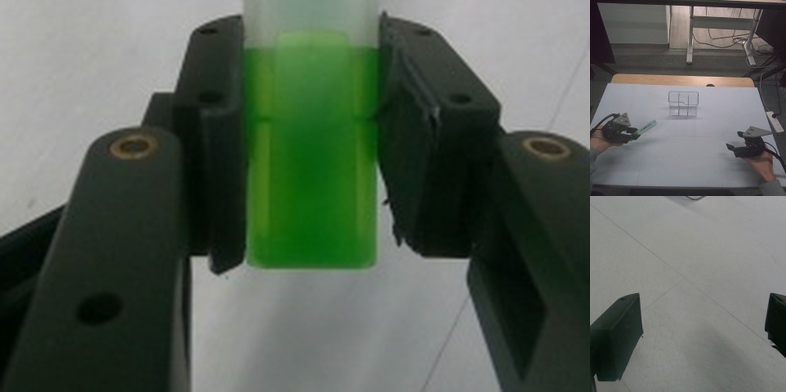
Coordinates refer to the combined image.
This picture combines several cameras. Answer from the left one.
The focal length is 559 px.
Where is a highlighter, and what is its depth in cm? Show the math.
Position in the image: (311, 52)
Edges: (246, 40), (378, 39)
Apparent size = √((378 - 246)² + (40 - 39)²) = 132 px
Real size ≈ 2.2 cm
Distance = focal length × real size / apparent size = 559 × 2.2 / 132 = 9.3 cm
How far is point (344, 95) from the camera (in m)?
0.091
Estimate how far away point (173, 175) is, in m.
0.072
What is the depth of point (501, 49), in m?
0.172
